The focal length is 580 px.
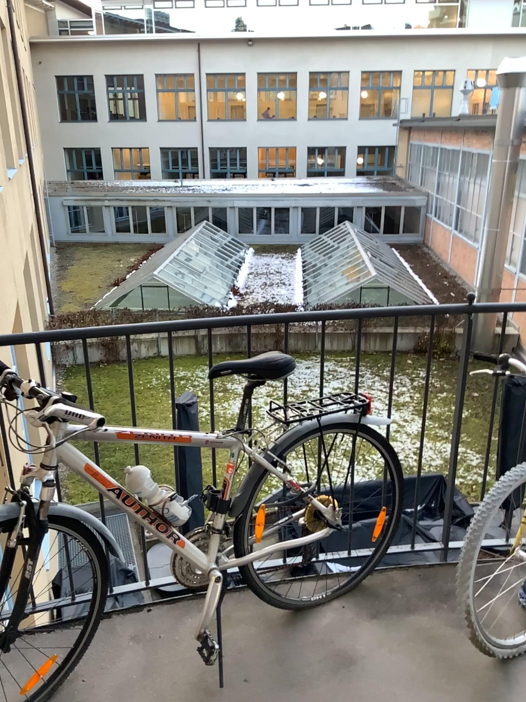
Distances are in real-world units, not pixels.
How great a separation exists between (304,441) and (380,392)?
328 mm

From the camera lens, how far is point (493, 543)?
173 centimetres

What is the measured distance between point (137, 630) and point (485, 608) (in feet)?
3.86

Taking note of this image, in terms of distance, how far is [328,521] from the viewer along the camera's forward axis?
205cm

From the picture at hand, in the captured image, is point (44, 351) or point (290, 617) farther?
point (290, 617)

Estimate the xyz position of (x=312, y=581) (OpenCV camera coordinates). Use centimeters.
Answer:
(18, 87, 212)

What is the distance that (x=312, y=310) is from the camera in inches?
75.1

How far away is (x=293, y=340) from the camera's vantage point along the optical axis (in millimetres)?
1921

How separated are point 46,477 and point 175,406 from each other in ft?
1.30

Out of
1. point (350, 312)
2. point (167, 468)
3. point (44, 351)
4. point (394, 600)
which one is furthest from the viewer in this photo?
point (394, 600)

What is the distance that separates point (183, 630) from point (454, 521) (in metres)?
1.09

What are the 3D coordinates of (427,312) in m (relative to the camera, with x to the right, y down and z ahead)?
(0.56, -0.10, 1.96)

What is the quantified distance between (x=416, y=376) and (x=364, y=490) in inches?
18.4

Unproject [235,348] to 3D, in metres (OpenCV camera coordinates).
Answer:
(-0.08, 0.02, 1.87)

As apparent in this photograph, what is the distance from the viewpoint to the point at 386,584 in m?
2.12

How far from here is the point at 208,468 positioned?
177cm

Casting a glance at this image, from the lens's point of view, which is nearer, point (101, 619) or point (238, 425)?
point (238, 425)

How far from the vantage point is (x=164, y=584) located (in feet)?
6.75

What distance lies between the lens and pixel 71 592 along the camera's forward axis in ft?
5.69

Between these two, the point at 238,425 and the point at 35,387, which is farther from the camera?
the point at 238,425

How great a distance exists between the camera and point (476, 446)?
7.23 feet

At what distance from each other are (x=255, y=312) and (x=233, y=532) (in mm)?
709

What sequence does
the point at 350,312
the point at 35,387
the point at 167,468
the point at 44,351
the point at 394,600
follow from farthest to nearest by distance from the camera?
1. the point at 394,600
2. the point at 350,312
3. the point at 167,468
4. the point at 44,351
5. the point at 35,387
